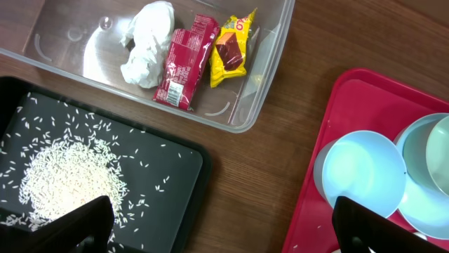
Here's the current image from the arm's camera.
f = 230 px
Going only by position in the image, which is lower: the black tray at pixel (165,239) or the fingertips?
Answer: The black tray at pixel (165,239) is lower in the image.
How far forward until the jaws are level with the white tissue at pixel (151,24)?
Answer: About 22 centimeters, forward only.
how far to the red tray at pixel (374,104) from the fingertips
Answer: My estimate: 35 centimeters.
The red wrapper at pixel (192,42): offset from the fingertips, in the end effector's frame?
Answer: Measured from the fingertips in the gripper frame, the red wrapper at pixel (192,42) lies 4 centimeters to the left, 4 centimeters up and 21 centimeters forward.
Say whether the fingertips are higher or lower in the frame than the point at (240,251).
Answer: In the frame, the fingertips appear higher than the point at (240,251).
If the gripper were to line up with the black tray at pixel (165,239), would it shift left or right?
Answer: The black tray at pixel (165,239)? left.
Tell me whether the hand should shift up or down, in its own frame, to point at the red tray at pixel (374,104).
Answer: To aim directly at the red tray at pixel (374,104), the end effector must shift, in its own frame, down.
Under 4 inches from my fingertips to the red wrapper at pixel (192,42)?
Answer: No
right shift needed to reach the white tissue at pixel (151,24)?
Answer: No
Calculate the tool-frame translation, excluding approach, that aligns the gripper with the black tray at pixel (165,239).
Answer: The in-plane displacement from the gripper axis to the black tray at pixel (165,239) amounts to 8 centimeters to the left and 19 centimeters down.
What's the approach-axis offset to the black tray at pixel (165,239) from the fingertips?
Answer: 13 centimeters in the pointing direction.
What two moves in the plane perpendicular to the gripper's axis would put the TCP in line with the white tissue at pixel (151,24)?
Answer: Move 9 centimeters to the left and 6 centimeters up.
